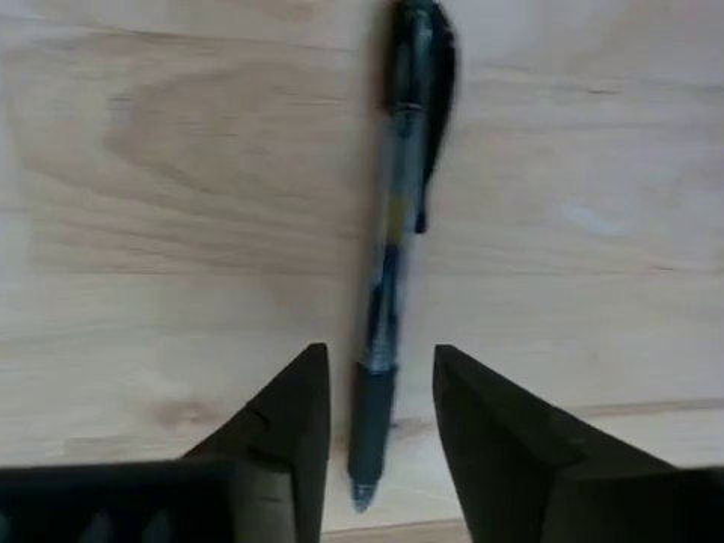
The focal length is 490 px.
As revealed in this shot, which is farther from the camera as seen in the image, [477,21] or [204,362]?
[204,362]

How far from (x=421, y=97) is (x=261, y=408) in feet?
0.213

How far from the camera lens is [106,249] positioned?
3.85 inches

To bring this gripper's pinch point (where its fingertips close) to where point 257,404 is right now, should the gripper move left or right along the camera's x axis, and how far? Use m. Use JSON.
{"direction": "left", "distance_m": 0.021}

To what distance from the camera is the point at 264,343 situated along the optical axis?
11.7cm

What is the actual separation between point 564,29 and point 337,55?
4.6 cm

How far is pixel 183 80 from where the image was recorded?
0.087 meters

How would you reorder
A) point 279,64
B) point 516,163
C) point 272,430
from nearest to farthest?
point 272,430 < point 279,64 < point 516,163

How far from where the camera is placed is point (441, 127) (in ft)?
0.333

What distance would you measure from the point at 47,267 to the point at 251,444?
0.065 meters

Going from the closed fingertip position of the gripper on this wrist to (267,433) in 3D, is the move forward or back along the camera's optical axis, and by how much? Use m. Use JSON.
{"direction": "back", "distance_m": 0.045}

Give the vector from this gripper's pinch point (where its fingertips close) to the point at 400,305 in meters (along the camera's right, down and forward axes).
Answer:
(0.004, -0.012, 0.009)

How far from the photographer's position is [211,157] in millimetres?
94

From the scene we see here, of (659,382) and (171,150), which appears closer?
(171,150)

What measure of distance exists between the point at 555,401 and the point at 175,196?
0.406ft

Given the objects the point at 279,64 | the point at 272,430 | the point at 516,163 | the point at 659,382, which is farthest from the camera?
the point at 659,382

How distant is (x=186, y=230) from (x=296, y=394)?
0.044 meters

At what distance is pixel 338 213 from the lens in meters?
0.106

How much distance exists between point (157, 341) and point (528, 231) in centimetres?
9.1

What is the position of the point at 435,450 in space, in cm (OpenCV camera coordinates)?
(2.2, 5.5, 14.9)

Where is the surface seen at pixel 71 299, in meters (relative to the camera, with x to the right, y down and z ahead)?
(-0.062, 0.006, 0.101)

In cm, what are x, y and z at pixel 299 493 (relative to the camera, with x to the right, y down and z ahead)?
(-0.8, 2.9, 6.3)

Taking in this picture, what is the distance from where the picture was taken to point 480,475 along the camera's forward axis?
80 millimetres

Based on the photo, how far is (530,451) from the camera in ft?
0.212

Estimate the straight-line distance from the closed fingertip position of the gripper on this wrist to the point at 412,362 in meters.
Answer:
0.023

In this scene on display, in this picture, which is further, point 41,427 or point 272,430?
point 41,427

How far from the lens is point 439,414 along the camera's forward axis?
0.100 metres
